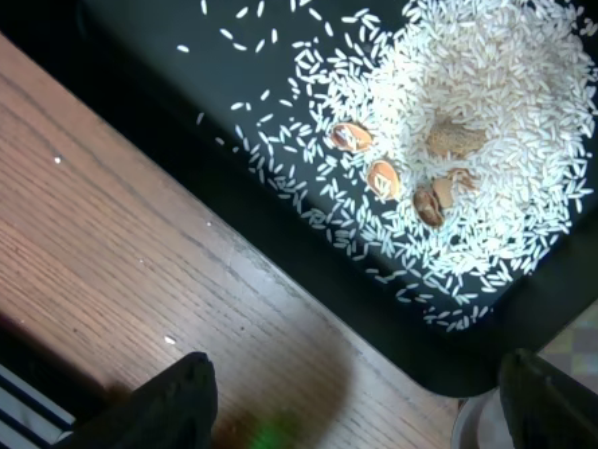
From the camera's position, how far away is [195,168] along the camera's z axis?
0.202 metres

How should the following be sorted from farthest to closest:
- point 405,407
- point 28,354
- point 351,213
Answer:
point 28,354, point 405,407, point 351,213

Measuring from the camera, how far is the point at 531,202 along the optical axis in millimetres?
185

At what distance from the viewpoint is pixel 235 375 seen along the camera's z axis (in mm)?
252

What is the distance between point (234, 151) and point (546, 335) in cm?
16.2

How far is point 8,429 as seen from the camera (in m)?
0.266

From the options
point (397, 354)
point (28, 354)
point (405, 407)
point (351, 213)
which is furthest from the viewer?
point (28, 354)

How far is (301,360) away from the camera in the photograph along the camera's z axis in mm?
240

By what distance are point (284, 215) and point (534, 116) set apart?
0.121 m

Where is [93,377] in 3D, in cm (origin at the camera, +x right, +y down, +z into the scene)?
(-12.0, 9.0, 27.3)

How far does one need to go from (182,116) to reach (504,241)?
0.166 meters

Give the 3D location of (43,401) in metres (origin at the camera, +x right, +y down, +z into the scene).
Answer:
(-0.140, 0.098, 0.260)

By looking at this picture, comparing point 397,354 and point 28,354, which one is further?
point 28,354

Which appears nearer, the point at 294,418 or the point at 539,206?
the point at 539,206

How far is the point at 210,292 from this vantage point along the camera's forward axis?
244mm

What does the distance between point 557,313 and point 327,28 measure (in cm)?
15.7

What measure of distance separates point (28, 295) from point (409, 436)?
0.756 feet

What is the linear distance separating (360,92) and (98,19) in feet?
0.435

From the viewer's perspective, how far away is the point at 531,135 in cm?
17.4

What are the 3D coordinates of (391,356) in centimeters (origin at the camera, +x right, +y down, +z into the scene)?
(3.9, 5.6, 18.0)

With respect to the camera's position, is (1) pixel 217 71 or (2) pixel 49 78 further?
(2) pixel 49 78

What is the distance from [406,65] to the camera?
0.187m

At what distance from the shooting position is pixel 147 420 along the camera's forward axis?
74 mm
